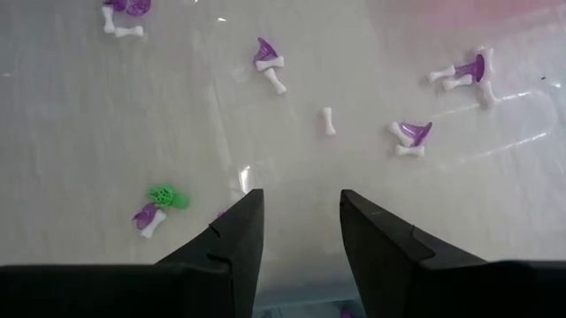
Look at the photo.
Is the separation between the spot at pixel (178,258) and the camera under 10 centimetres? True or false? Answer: True
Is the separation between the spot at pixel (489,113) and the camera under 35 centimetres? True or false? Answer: True
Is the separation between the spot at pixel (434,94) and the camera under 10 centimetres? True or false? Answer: False
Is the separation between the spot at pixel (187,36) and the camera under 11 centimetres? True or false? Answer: False
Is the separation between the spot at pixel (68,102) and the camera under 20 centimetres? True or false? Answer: False
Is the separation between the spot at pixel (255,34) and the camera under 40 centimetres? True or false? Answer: True
